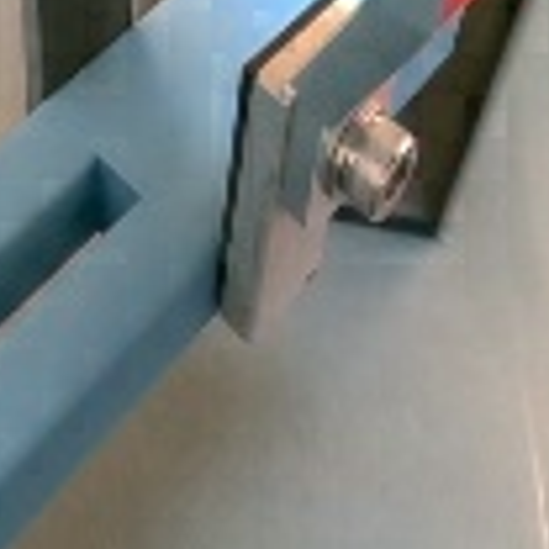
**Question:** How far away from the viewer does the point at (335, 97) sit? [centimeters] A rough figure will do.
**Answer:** It's about 11 centimeters away.

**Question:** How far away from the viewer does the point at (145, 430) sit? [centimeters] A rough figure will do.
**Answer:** It's about 24 centimeters away.

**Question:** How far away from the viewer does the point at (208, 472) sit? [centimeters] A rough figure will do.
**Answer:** It's about 23 centimeters away.

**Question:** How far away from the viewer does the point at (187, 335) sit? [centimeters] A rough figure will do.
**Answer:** It's about 14 centimeters away.

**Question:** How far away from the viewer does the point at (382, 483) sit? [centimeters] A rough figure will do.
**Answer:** It's about 24 centimeters away.

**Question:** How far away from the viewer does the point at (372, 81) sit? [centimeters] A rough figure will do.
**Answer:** It's about 12 centimeters away.

